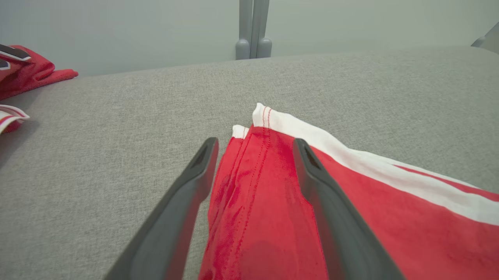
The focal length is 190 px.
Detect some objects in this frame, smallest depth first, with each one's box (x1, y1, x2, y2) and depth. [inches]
1. red cloth: [199, 127, 327, 280]; 5.0 in
2. red and white garment: [199, 103, 499, 280]; 5.1 in

